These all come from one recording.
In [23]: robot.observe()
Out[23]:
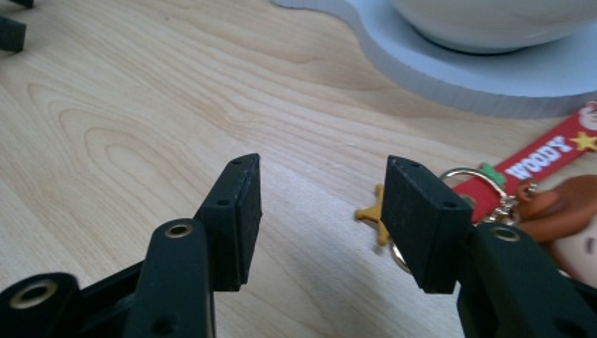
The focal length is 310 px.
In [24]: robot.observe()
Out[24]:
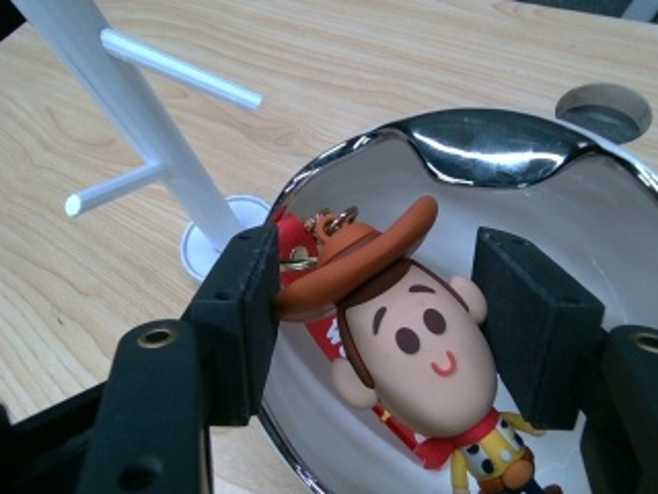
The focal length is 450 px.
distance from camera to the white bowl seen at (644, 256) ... 121 mm
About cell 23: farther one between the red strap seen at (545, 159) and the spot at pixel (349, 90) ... The spot at pixel (349, 90)
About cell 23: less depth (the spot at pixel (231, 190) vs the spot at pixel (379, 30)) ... The spot at pixel (231, 190)
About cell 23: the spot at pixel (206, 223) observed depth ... 72 mm
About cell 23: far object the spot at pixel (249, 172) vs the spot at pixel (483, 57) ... The spot at pixel (483, 57)
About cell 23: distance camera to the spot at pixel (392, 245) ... 127 mm
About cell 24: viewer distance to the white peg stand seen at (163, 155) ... 182 mm
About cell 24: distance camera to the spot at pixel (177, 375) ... 62 mm
